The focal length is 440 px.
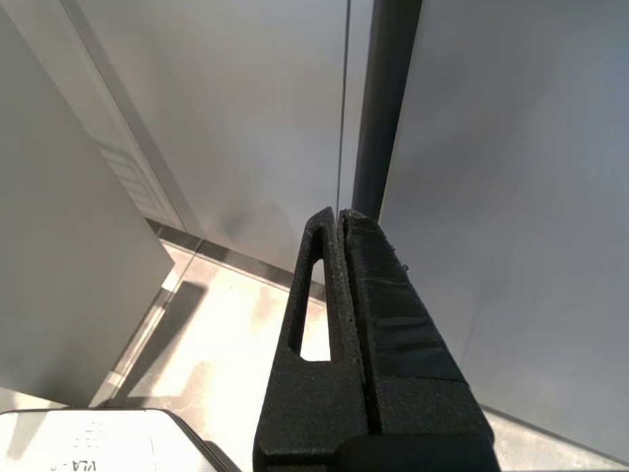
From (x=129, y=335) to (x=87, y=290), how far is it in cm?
19.0

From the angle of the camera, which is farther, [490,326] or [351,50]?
[490,326]

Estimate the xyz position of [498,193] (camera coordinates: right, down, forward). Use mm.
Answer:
(131, -30, 316)

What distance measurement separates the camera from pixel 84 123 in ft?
2.150

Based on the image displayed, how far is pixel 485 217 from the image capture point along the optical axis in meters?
0.343

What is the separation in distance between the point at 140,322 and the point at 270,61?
26.03 inches

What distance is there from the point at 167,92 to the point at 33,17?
169 millimetres

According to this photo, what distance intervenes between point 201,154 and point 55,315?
294 mm

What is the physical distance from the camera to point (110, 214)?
0.621 meters

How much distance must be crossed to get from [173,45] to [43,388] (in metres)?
0.505

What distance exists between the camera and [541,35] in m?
0.217

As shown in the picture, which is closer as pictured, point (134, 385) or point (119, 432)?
point (119, 432)

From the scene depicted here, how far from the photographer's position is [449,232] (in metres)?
0.376

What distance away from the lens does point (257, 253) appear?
798 millimetres

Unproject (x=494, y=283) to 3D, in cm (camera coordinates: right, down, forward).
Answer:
(16.7, 4.5, 41.1)

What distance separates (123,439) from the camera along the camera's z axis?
55.6cm

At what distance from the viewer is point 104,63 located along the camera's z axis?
50.7 centimetres

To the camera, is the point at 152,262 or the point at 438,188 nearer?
the point at 438,188

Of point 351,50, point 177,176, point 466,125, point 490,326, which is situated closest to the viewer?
point 466,125

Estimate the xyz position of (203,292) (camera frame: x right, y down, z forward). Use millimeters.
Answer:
(-234, 120, 909)

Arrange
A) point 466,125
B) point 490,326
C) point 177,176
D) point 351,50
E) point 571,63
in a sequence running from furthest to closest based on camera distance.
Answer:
point 177,176, point 490,326, point 351,50, point 466,125, point 571,63

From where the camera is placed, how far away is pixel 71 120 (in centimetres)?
49.6

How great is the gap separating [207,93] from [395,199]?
0.814 ft
